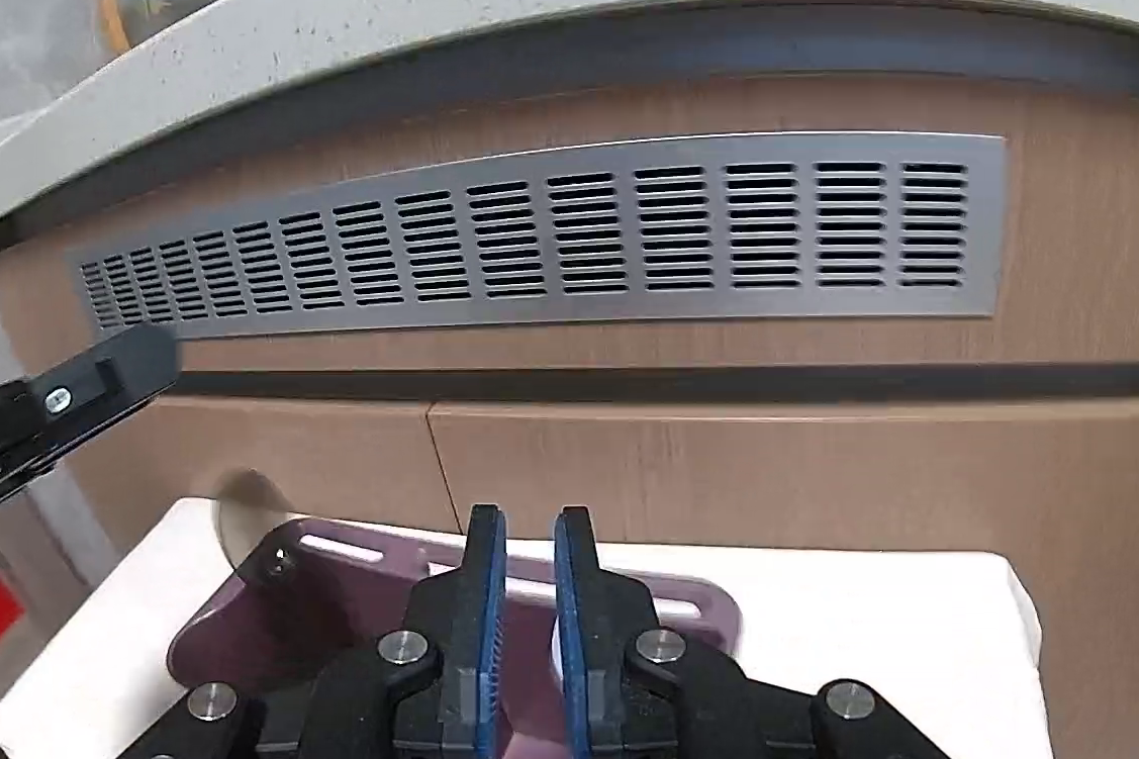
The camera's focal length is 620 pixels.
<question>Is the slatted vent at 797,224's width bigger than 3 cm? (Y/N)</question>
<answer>Y</answer>
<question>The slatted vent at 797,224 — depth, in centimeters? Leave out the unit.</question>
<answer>23</answer>
